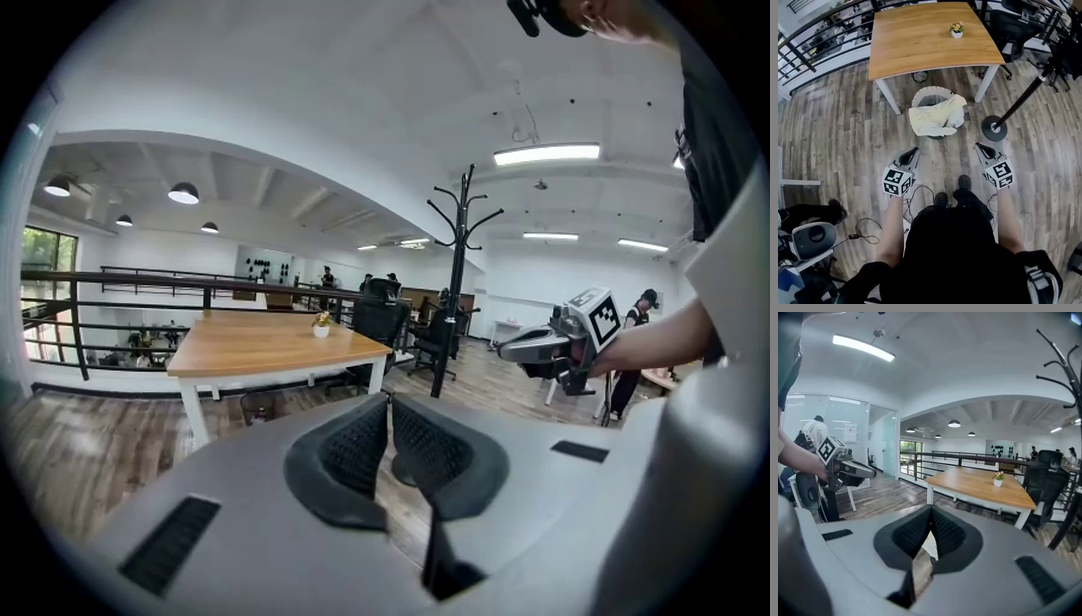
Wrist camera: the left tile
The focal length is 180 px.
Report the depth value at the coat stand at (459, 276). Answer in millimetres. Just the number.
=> 820
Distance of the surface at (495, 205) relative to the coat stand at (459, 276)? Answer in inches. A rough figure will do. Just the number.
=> 153
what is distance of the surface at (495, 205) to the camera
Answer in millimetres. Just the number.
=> 3320
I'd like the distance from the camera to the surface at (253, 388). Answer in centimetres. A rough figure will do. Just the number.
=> 134
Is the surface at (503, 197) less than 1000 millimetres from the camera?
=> no
